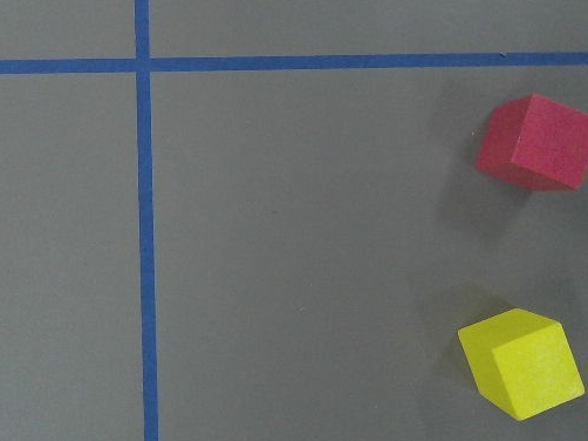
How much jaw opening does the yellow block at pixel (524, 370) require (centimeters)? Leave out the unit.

6.5

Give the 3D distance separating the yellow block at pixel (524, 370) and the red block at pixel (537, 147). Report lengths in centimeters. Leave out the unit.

14.2

